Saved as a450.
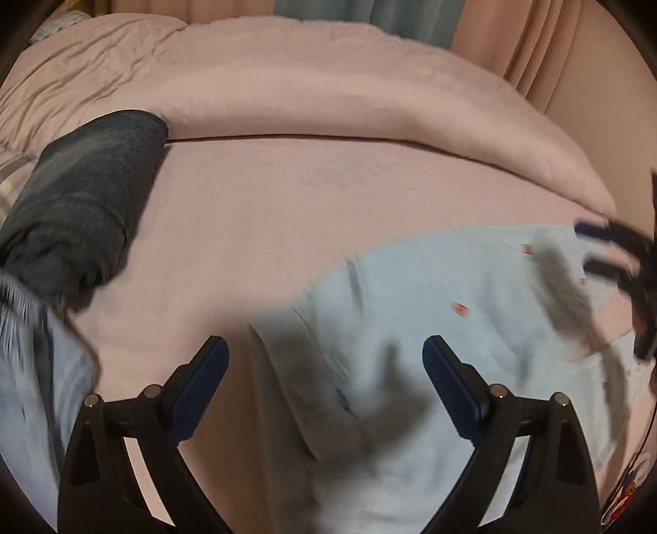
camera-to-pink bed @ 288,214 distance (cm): 22.3
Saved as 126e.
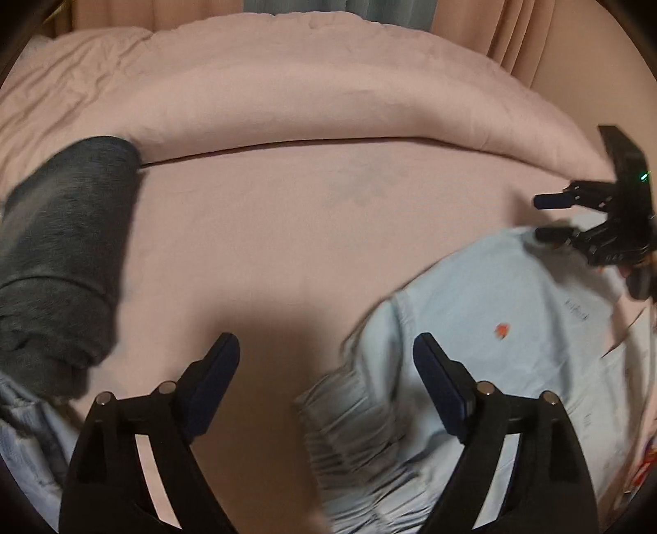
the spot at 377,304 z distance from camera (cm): 16.9
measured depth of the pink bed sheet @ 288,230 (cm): 19.4
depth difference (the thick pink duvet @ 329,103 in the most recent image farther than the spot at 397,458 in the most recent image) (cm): 10.1
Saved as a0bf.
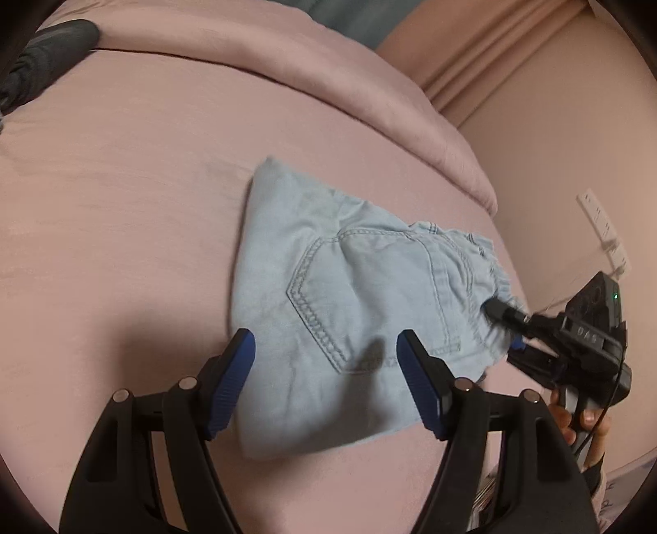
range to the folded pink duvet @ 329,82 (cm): 39.9
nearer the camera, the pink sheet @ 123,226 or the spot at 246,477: spot at 246,477
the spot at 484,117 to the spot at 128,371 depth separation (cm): 102.7
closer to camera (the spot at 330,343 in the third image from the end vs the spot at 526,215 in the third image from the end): spot at 330,343 in the third image from the end
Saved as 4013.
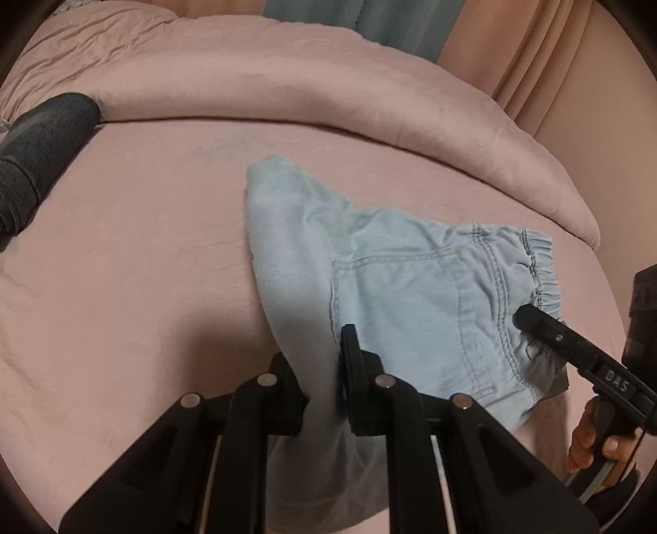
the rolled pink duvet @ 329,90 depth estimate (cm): 24.6
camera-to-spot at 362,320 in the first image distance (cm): 15.9
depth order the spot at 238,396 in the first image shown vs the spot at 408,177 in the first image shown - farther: spot at 408,177 in the first image shown
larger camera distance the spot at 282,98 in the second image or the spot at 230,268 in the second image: spot at 282,98 in the second image
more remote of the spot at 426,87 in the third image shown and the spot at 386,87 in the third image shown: spot at 426,87 in the third image shown
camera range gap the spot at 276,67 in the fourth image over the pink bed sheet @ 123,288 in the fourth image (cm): 10.6
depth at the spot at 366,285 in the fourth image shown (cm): 15.9
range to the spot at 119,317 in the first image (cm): 14.8
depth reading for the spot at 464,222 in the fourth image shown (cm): 25.1
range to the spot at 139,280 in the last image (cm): 12.7
